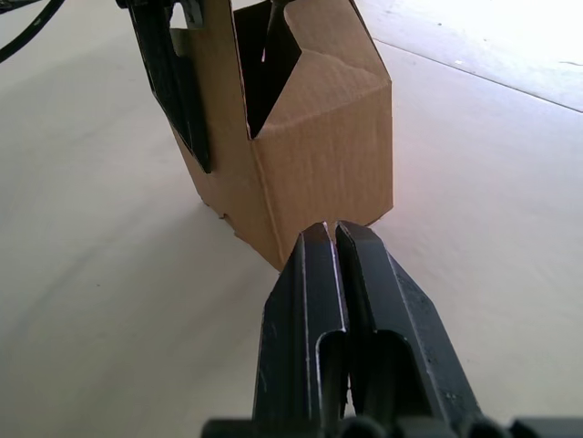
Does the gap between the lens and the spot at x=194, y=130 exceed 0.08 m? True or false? true
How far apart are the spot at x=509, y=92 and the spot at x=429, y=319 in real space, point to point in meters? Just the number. 0.272
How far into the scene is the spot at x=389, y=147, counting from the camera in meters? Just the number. 0.161
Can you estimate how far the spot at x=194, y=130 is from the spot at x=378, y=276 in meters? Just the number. 0.117
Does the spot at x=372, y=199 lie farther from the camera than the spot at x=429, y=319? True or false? true
